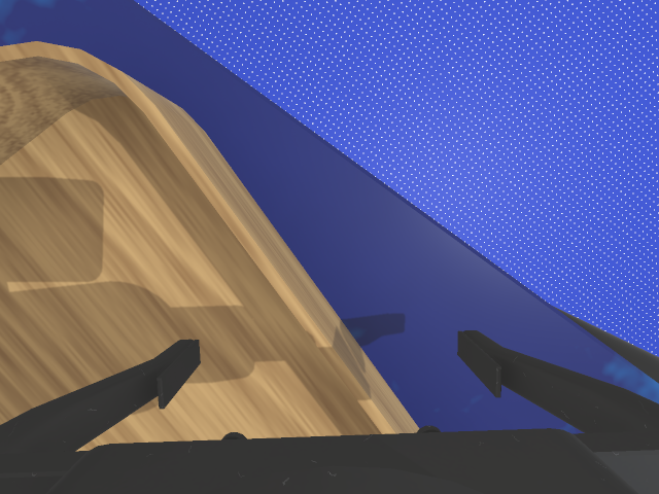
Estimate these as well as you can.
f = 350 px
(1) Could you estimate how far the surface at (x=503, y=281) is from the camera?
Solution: 6.4 inches
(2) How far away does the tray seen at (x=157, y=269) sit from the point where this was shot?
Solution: 6.3 inches
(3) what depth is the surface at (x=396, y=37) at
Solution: 39.1 inches
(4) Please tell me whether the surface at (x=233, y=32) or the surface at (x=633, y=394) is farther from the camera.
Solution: The surface at (x=233, y=32)
